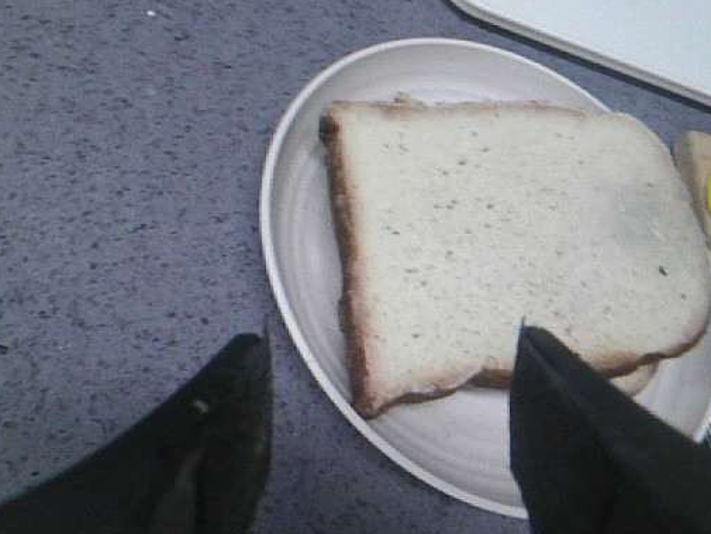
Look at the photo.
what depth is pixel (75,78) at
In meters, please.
0.267 metres
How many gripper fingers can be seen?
Two gripper fingers
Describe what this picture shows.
Sliced bread stacked like a sandwich sits on a round white plate on a dark speckled surface, with two blurry dark gripper fingers at the bottom and part of a white flat object at the top right.
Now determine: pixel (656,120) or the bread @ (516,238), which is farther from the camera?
Pixel (656,120)
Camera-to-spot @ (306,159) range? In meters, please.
0.274 metres
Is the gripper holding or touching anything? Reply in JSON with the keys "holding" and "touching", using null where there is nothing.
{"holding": null, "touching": null}
